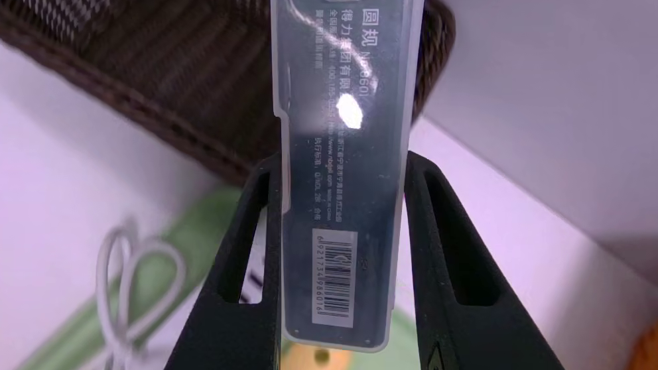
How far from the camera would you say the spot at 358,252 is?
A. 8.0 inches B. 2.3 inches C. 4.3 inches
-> C
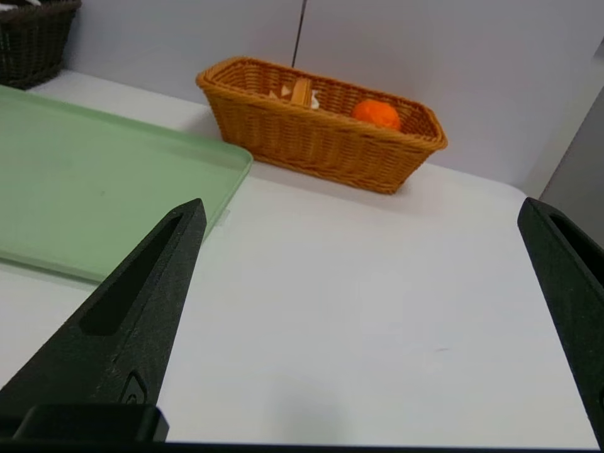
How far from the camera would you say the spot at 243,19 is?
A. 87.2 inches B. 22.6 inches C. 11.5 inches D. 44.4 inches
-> B
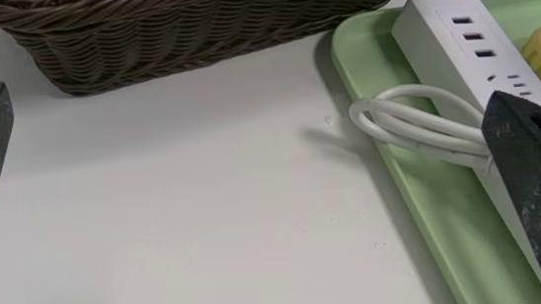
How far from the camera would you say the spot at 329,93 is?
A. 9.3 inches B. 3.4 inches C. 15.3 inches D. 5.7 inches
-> C
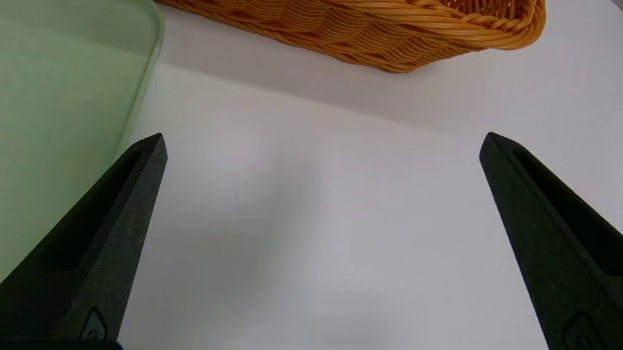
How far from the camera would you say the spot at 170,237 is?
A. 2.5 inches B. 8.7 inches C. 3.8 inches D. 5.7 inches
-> B
